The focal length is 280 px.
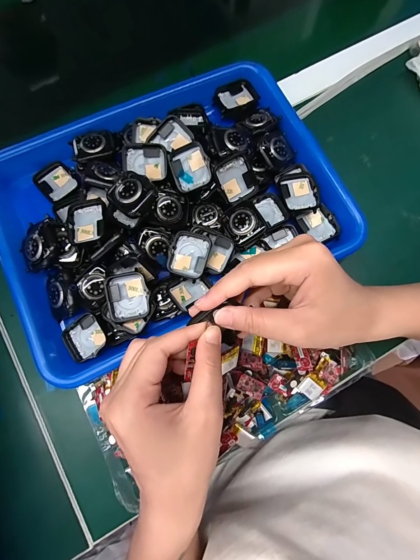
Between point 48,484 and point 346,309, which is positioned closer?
point 346,309

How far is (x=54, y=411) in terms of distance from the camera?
26.6cm

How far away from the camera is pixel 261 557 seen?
182 mm

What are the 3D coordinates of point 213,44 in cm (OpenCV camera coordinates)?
(2.1, -142.5, 167.0)

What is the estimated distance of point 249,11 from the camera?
1478mm

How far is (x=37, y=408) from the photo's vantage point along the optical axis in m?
0.263

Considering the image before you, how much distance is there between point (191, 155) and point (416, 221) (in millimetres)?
252

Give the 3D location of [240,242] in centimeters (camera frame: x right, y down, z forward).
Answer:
(2.8, -3.5, 25.7)

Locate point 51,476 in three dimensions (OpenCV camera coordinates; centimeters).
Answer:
(-14.4, 17.9, 25.1)

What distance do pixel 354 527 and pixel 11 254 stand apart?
13.62 inches

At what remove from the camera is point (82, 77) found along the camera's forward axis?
4.691 feet

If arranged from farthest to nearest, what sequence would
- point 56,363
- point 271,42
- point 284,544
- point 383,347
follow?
point 271,42 → point 383,347 → point 56,363 → point 284,544

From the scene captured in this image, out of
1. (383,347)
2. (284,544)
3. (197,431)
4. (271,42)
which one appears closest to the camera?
(197,431)

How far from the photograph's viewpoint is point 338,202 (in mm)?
275

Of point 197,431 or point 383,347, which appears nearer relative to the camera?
point 197,431

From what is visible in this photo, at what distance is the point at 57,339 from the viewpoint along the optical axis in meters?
0.249

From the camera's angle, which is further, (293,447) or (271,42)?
(271,42)

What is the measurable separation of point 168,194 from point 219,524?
0.300 metres

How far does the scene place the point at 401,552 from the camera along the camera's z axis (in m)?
0.161

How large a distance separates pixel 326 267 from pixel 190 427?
125 mm

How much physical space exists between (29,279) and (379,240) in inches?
14.04

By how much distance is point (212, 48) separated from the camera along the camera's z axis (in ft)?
5.513

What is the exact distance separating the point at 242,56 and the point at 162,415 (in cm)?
208.0
